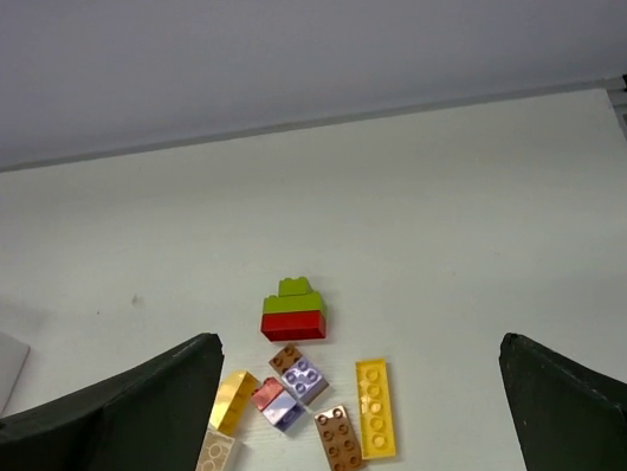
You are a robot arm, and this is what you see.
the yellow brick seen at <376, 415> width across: 1.2 in
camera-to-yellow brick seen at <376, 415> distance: 17.6 in
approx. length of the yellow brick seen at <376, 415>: 3.7 in
